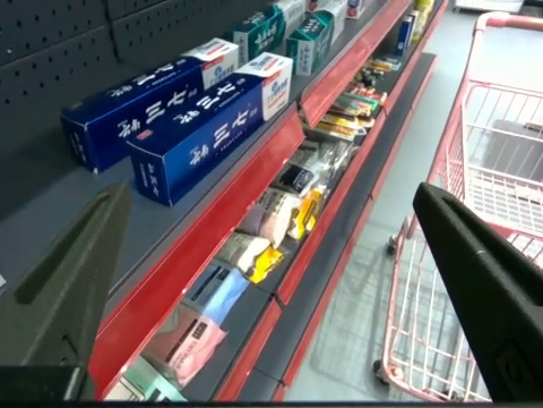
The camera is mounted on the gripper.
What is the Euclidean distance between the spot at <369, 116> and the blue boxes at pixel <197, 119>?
approximately 40.3 inches

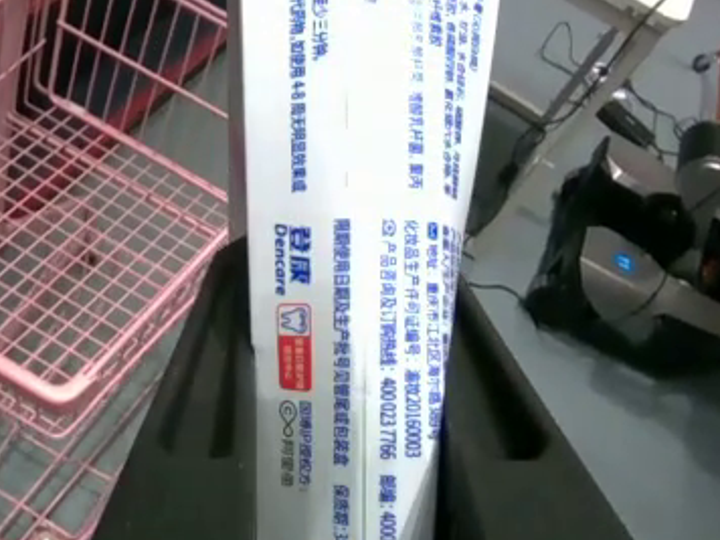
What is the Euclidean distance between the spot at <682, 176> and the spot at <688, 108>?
approximately 47.5 inches

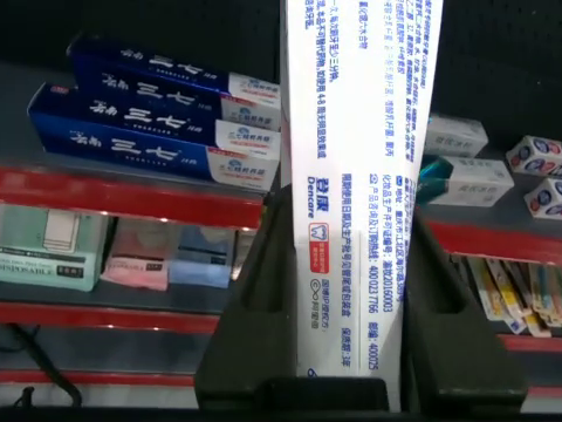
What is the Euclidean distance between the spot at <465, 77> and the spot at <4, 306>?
approximately 35.4 inches

